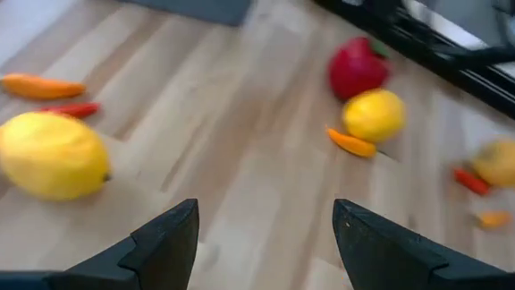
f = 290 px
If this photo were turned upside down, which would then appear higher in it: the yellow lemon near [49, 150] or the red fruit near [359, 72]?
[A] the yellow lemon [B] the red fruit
A
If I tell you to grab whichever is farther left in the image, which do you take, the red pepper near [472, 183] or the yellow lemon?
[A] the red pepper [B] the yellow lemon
B
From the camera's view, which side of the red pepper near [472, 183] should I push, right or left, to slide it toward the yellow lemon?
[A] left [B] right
B
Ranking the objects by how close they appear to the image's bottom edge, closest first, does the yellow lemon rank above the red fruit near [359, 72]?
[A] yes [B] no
A
